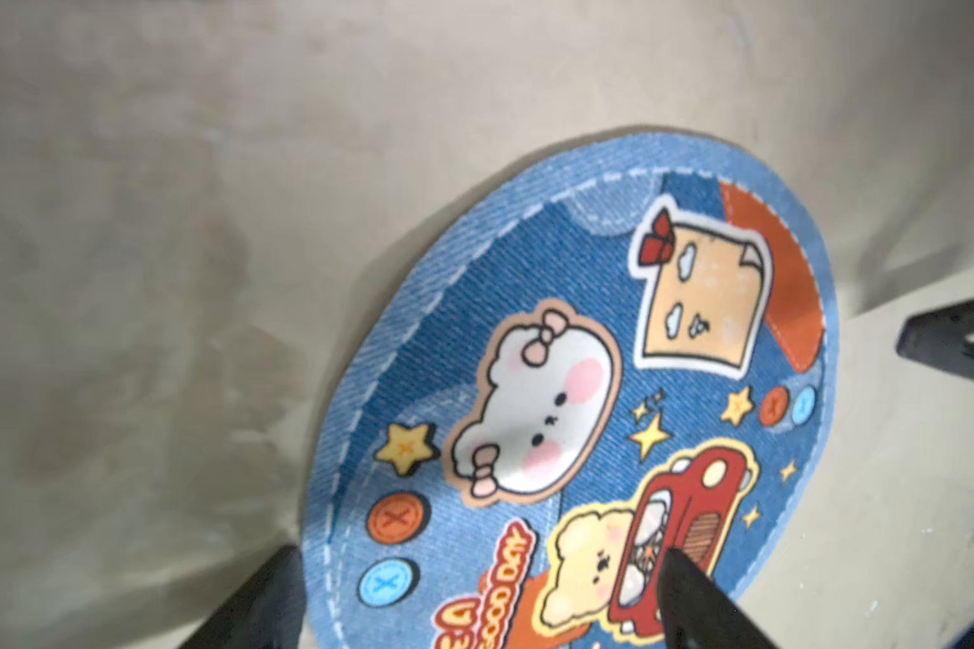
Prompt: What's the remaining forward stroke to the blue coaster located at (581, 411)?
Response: Roughly 2.5 cm.

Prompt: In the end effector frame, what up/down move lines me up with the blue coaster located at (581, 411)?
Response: About 2.3 cm up.

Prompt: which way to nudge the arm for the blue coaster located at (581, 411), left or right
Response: Looks like right.

